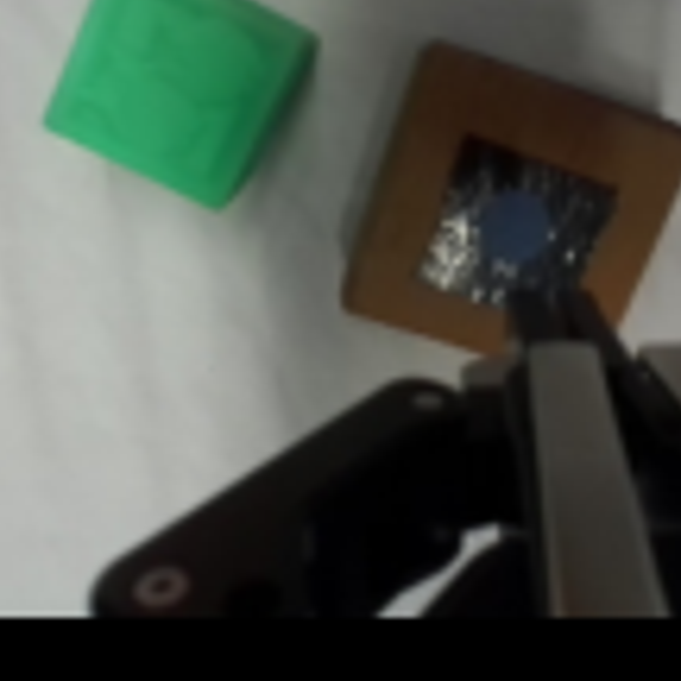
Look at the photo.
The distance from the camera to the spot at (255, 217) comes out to 10.9 inches.
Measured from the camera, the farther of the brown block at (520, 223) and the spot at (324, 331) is the spot at (324, 331).
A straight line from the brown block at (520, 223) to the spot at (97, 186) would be 5.9 inches long.
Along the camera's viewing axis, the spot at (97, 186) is 10.8 inches out.
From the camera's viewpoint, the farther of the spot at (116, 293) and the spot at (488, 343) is the spot at (116, 293).
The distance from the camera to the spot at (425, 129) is 8.7 inches.
